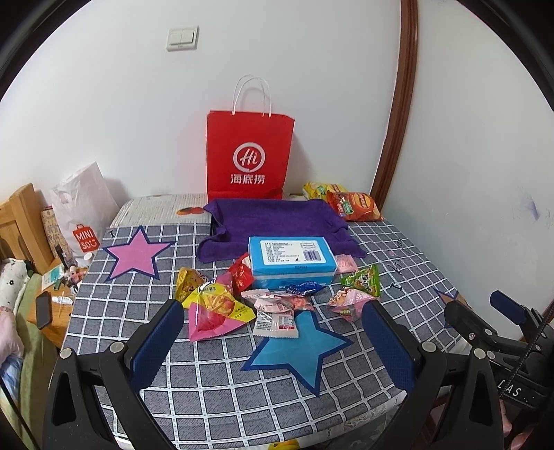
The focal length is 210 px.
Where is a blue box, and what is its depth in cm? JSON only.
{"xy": [281, 261], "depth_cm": 36.2}
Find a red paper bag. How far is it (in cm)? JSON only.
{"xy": [247, 146], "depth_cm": 50.9}
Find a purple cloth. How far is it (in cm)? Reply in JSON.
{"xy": [239, 219], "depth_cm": 55.2}
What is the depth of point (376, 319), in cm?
9.0
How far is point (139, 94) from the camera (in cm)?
41.7
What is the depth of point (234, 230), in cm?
51.3
